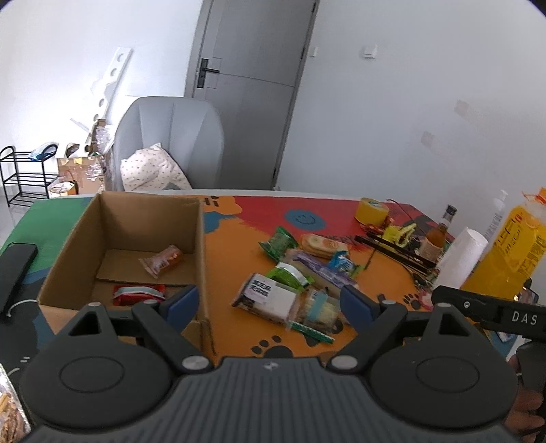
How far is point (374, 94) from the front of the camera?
3.514 feet

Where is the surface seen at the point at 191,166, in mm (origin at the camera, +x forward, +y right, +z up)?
(1034, -338, 267)

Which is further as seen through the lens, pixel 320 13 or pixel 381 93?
pixel 320 13

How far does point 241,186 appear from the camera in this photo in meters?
2.206

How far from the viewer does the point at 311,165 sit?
5.540ft

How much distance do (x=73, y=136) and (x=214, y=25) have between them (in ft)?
4.105

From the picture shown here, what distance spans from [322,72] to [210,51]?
2.684 feet

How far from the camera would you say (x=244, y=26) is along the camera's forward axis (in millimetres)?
1435

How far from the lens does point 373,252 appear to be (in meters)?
0.501

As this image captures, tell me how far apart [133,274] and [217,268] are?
12.9 cm

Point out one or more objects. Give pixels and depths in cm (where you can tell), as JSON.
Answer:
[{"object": "orange snack pack", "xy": [163, 261], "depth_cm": 32.4}, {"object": "white-labelled pack", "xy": [270, 296], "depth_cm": 31.9}, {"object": "black phone", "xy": [15, 269]}, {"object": "grey armchair", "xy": [171, 143], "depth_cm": 100.1}, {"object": "red packet", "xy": [138, 294], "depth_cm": 27.2}, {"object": "open cardboard box", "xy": [85, 245], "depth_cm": 25.3}]

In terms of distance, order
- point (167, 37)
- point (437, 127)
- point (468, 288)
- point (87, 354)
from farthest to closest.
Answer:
point (167, 37)
point (437, 127)
point (468, 288)
point (87, 354)

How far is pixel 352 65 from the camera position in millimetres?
1196

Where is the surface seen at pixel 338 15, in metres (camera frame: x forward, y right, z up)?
(1.227, 0.461, 1.451)

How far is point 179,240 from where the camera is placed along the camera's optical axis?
0.360 meters

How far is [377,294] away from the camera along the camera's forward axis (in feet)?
1.308

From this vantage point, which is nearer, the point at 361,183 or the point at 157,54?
the point at 361,183

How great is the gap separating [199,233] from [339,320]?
22.5 centimetres
